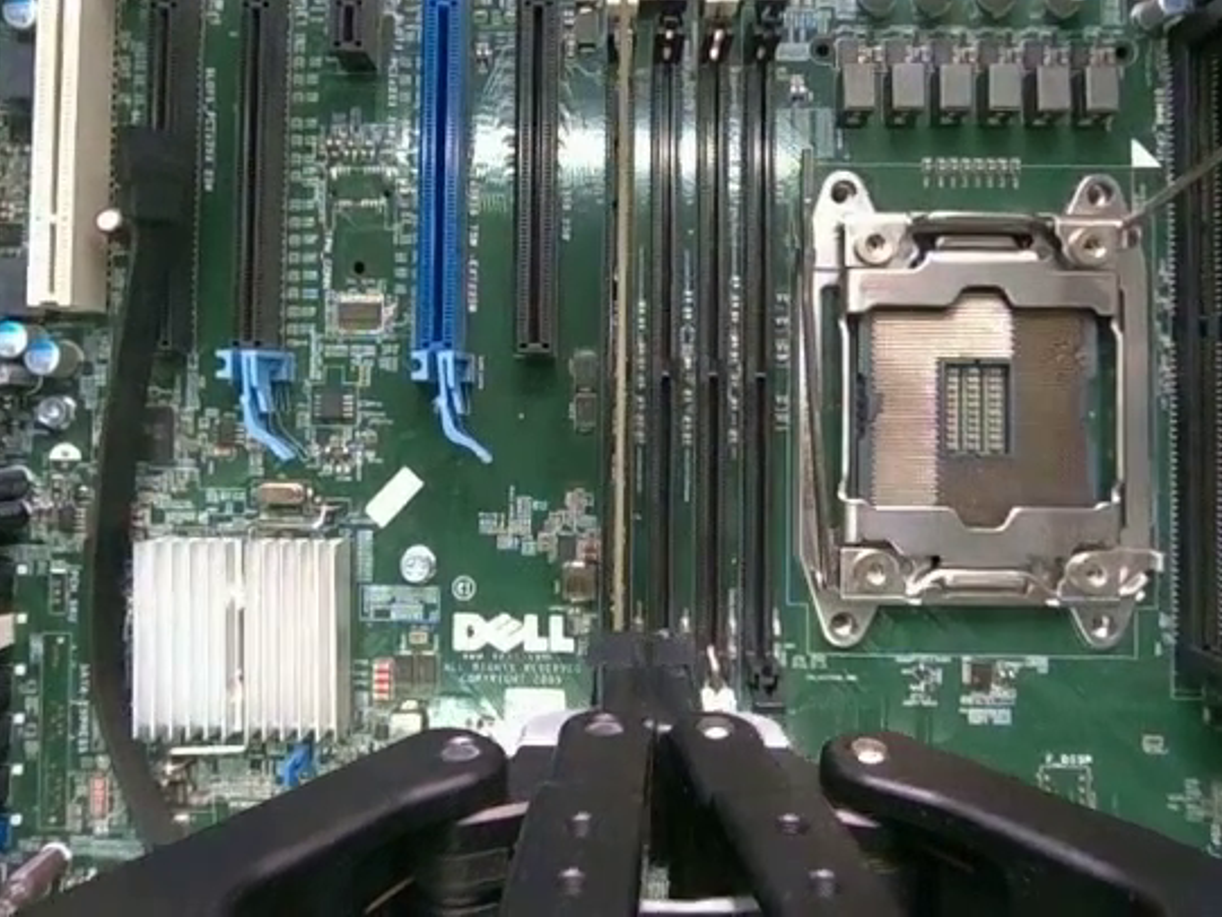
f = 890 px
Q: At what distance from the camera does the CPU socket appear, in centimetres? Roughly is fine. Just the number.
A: 19
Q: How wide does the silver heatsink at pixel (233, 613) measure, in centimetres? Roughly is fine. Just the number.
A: 4
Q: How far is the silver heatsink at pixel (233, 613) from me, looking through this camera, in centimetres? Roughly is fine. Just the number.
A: 19
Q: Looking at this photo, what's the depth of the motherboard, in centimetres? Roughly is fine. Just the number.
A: 20
